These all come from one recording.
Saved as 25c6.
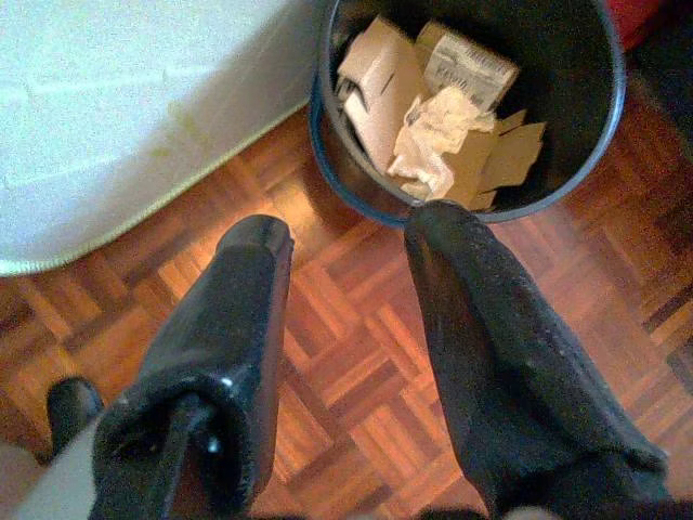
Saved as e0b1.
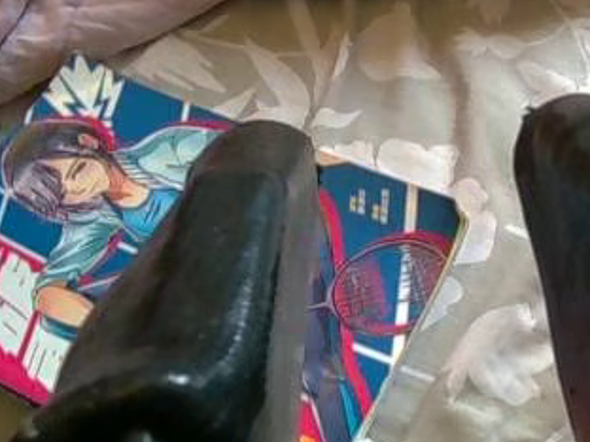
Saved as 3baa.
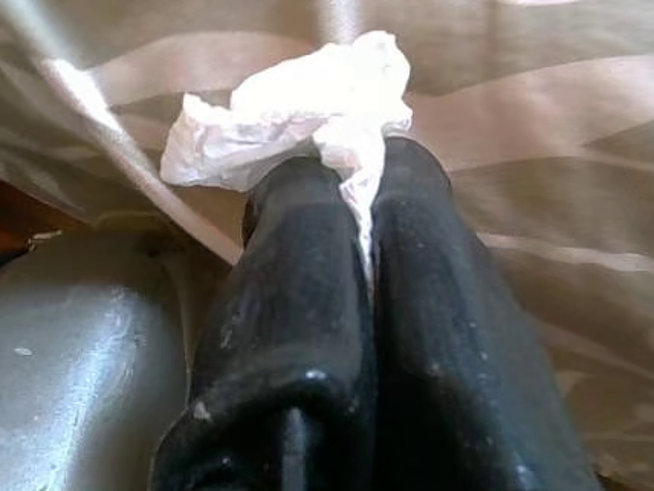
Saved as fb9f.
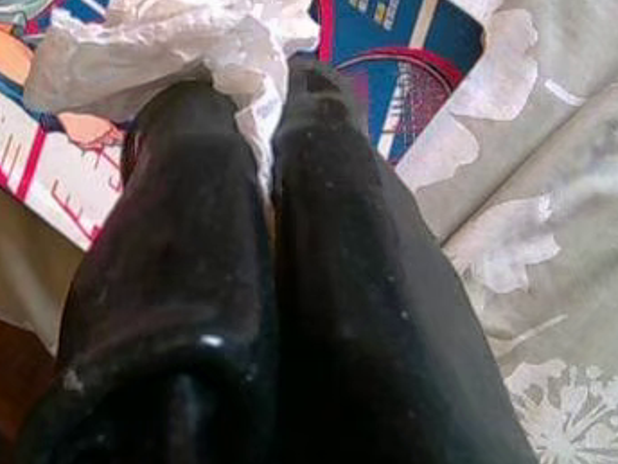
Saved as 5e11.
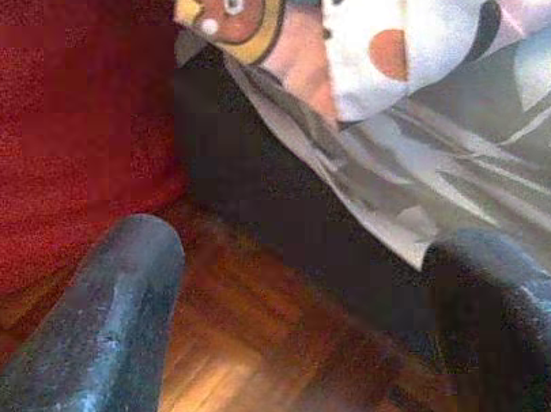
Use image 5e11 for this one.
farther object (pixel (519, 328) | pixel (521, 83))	Pixel (521, 83).
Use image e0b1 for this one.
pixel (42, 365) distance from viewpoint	30.5 centimeters.
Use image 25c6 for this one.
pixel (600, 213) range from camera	74.2 centimeters.
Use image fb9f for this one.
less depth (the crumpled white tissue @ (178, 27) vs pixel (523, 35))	The crumpled white tissue @ (178, 27).
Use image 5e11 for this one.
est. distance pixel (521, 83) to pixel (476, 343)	25.1 centimeters.
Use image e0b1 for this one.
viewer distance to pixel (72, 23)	38.3 centimeters.
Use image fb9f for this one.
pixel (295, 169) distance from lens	6.9 centimeters.
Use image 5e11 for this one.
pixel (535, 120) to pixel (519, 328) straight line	26.5 centimeters.
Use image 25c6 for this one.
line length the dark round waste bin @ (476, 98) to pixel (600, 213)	35.4 centimeters.
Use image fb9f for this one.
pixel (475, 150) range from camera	26.5 centimeters.
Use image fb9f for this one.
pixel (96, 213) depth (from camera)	24.1 centimeters.
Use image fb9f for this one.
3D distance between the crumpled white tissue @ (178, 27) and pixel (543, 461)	24.0 centimeters.
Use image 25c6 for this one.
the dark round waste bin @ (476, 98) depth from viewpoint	55.1 centimeters.
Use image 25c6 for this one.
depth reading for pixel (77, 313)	60.1 centimeters.
